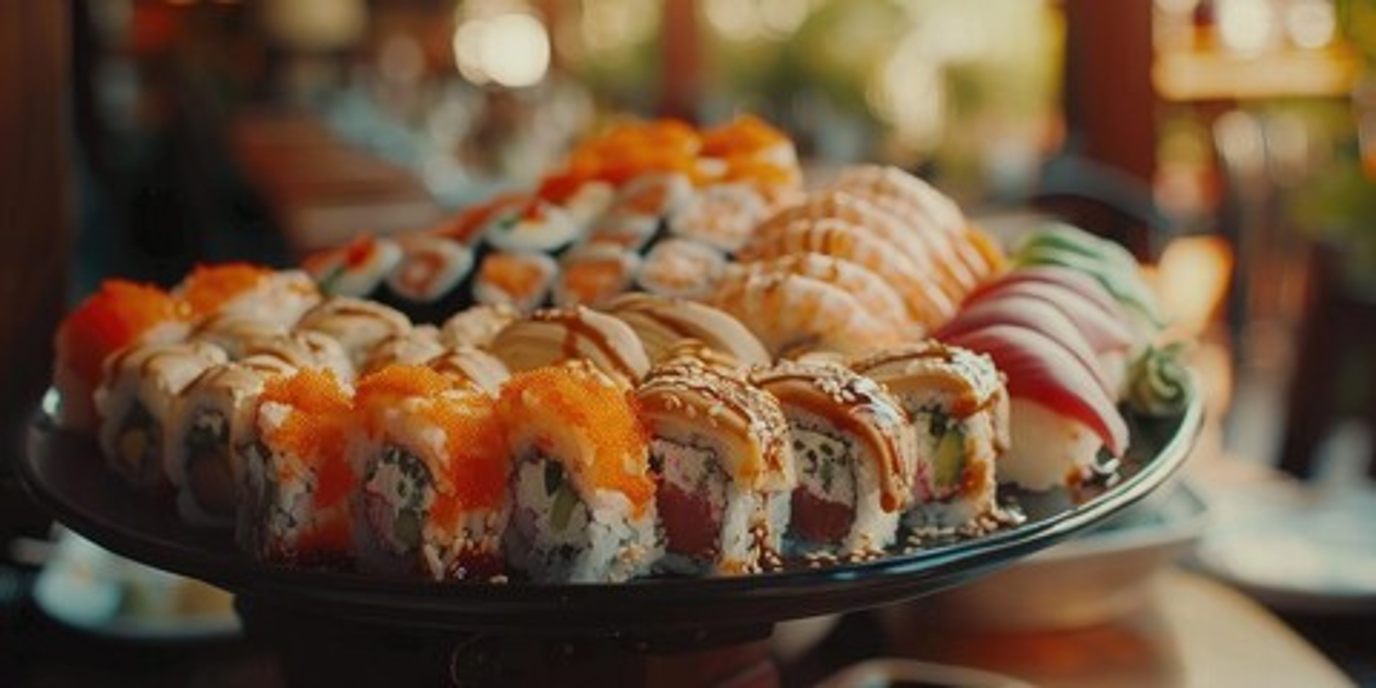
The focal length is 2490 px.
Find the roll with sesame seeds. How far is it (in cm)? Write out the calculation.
Pixel: (718, 468)
Endpoints: (689, 356), (741, 571)
Span in pixels = sqrt((741 - 689)^2 + (571 - 356)^2) = 221 px
True span ≈ 5.3 cm
Distance = focal length * true span / span in pixels = 2490 * 5.3 / 221 = 59.7 cm
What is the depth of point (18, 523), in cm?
86.2
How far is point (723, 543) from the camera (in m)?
0.59
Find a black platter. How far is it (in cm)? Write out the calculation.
Pixel: (586, 603)
Endpoints: (70, 526), (1179, 465)
Span in pixels = sqrt((1179 - 70)^2 + (526 - 465)^2) = 1111 px
True span ≈ 25.9 cm
Distance = focal length * true span / span in pixels = 2490 * 25.9 / 1111 = 58.0 cm
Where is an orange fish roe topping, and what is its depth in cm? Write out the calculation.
Pixel: (589, 419)
Endpoints: (517, 374), (652, 483)
Span in pixels = sqrt((652 - 517)^2 + (483 - 374)^2) = 174 px
True span ≈ 4.1 cm
Distance = focal length * true span / span in pixels = 2490 * 4.1 / 174 = 58.7 cm
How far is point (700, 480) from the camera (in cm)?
60.0
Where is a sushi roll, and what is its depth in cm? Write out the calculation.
Pixel: (577, 477)
Endpoints: (557, 368), (597, 580)
Span in pixels = sqrt((597 - 557)^2 + (580 - 368)^2) = 216 px
True span ≈ 5.1 cm
Distance = focal length * true span / span in pixels = 2490 * 5.1 / 216 = 58.8 cm
